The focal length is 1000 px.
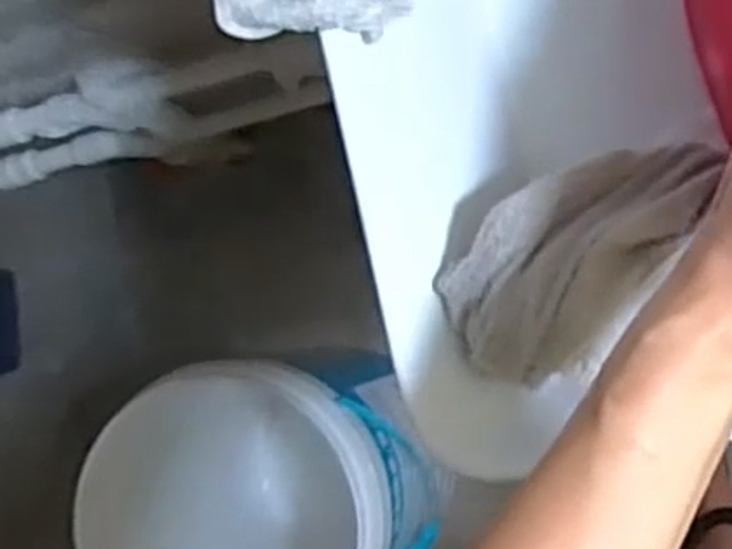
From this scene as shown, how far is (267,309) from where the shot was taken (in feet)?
5.502

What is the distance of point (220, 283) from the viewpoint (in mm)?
1610

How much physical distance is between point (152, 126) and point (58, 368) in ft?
1.930

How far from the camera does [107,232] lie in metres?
1.493

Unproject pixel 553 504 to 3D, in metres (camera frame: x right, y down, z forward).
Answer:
(0.059, 0.072, 0.312)

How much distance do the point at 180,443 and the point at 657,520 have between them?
0.856 m

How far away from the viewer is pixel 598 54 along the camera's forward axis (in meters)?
0.536

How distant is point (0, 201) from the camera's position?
1419mm

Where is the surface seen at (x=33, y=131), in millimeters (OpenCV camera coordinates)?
(-291, -136, 1053)

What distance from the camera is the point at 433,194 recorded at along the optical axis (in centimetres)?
54.8

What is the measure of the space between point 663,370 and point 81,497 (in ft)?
2.993

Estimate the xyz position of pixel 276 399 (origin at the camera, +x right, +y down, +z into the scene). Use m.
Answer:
(-0.085, 0.136, 1.178)

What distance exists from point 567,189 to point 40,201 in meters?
1.099

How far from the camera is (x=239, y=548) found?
116.5 cm

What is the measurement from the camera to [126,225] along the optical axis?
1.491m

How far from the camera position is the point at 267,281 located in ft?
5.452
